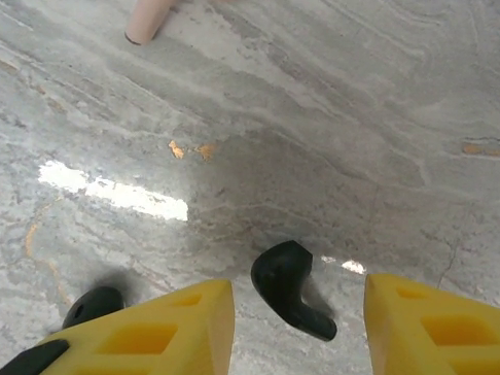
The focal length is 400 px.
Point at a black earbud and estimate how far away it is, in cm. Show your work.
Position in the image: (280, 271)
Edges: (275, 246), (303, 329)
Size in the image = √((303 − 275)² + (329 − 246)²) = 88 px
True size ≈ 2.3 cm
Distance = focal length × true size ÷ size in the image = 400 × 2.3 ÷ 88 = 10.5 cm
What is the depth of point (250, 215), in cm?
10.7
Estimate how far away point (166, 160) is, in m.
0.103
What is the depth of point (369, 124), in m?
0.101
